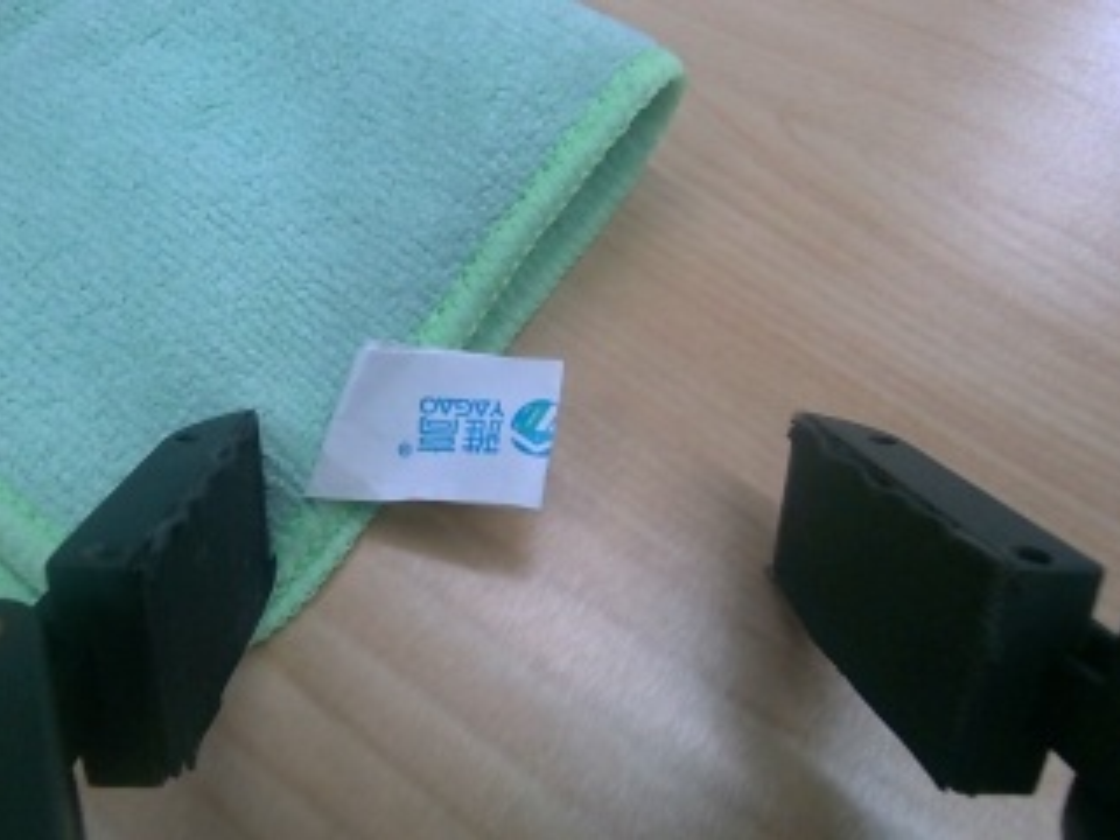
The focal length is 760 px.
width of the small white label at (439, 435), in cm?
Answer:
2.8
